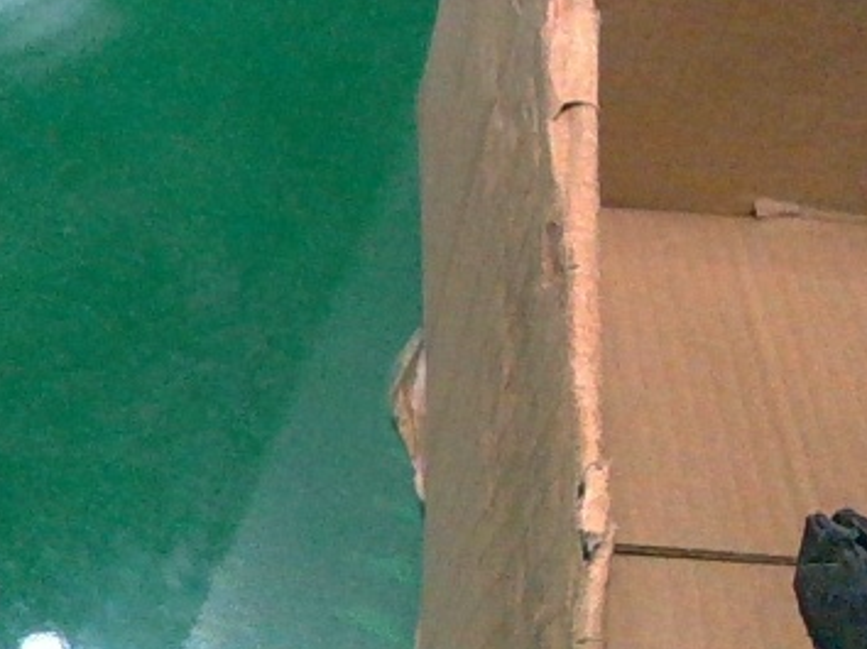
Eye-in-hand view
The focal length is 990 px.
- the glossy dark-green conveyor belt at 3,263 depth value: 37.9 cm
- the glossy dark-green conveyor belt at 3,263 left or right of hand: left
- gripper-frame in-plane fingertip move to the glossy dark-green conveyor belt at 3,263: 12.9 cm left, 9.9 cm down
